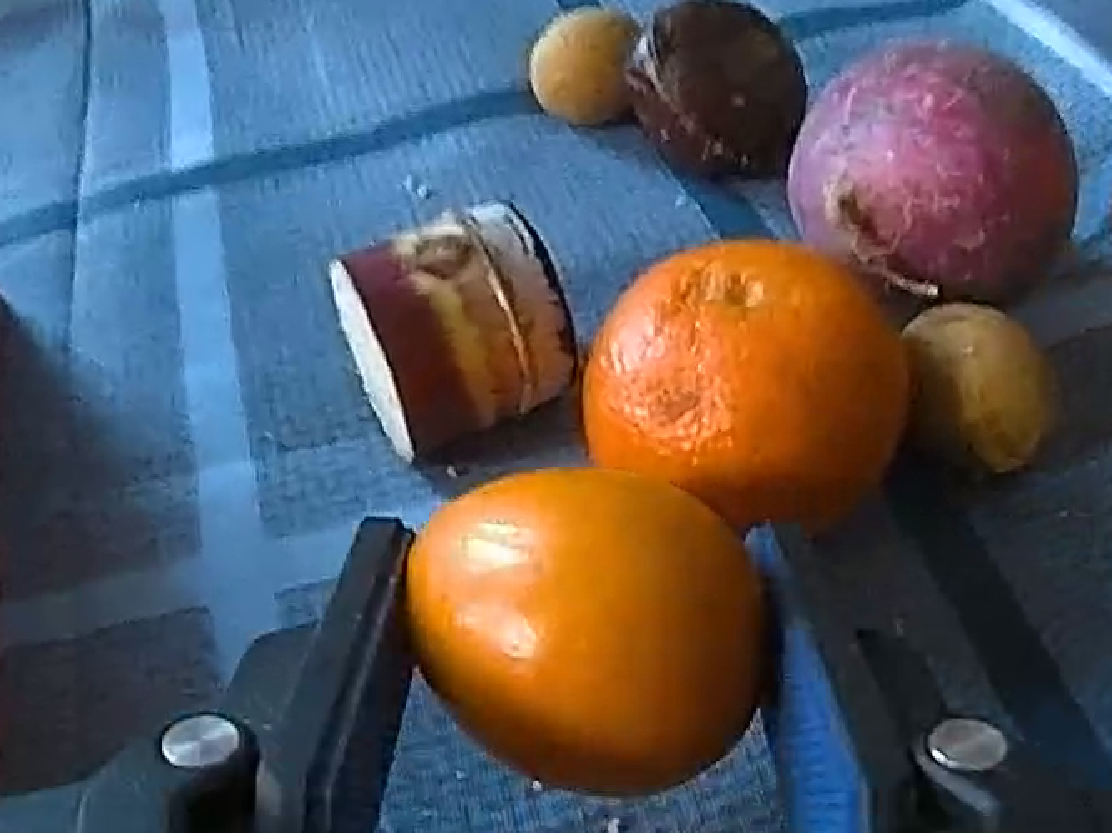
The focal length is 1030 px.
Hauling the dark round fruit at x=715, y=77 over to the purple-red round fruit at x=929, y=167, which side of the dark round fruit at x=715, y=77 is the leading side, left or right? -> right
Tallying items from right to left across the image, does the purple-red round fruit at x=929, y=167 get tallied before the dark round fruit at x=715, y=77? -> yes
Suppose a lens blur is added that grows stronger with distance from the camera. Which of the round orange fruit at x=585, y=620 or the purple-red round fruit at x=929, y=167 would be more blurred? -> the purple-red round fruit
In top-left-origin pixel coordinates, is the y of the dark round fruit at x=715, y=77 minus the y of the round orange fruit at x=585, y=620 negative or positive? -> negative
